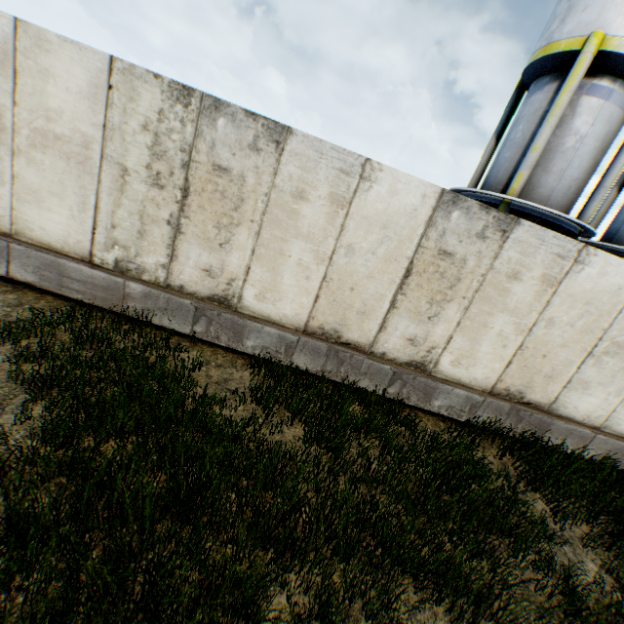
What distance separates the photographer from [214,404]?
426 cm

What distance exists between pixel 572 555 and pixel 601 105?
12.2m

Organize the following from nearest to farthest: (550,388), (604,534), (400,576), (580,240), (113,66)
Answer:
(400,576)
(113,66)
(604,534)
(550,388)
(580,240)

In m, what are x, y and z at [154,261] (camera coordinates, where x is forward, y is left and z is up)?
(5.09, 2.57, 0.82)

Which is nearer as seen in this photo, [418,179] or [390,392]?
[418,179]

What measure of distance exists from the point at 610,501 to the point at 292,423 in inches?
213

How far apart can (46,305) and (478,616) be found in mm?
7020

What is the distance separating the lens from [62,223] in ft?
16.1

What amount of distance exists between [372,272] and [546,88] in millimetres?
10726

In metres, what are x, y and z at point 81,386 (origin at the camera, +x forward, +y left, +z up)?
(3.56, 2.63, -0.85)

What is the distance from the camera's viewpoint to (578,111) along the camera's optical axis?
31.7 feet

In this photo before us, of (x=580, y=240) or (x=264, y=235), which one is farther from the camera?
(x=580, y=240)

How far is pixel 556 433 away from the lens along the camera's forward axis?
612 cm

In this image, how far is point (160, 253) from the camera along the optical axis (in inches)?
198

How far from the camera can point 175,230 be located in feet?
16.1

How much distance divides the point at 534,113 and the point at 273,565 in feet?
46.1

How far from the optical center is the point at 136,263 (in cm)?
511

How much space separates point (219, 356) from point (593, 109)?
42.8ft

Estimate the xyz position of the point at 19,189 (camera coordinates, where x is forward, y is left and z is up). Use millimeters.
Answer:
(4738, 4450, 1858)

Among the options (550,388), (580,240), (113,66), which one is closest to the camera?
(113,66)

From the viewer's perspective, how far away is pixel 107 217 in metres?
4.86

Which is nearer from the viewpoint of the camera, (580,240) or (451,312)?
(451,312)

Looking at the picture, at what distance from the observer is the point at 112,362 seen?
173 inches
